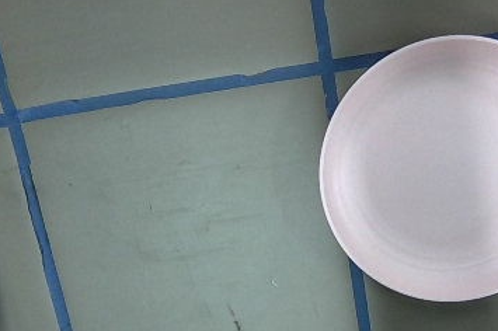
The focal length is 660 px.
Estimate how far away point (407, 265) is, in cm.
50.6
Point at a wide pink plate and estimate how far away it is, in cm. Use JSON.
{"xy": [456, 147], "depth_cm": 49.2}
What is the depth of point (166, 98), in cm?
48.6
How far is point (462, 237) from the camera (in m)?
0.507
